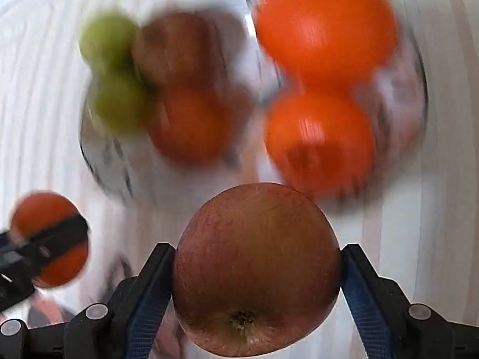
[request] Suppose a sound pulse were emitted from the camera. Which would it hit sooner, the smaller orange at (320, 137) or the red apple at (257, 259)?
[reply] the red apple
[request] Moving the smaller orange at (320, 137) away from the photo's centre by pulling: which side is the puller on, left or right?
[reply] right
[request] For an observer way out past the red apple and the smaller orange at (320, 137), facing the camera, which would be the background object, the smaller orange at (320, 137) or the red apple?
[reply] the red apple
